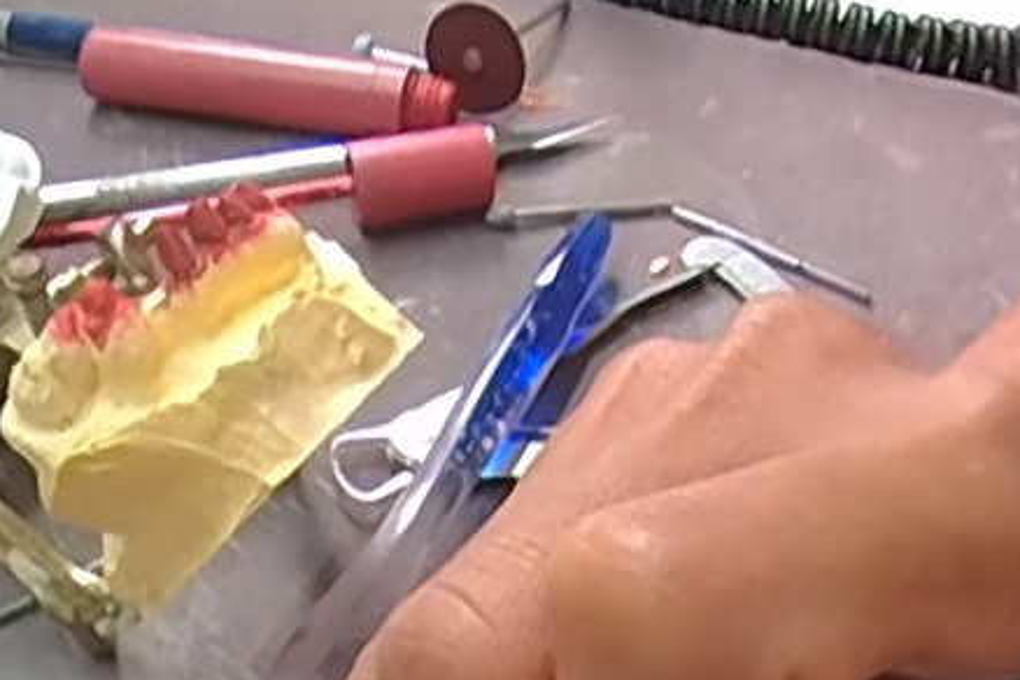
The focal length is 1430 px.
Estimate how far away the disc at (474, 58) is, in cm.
32.4
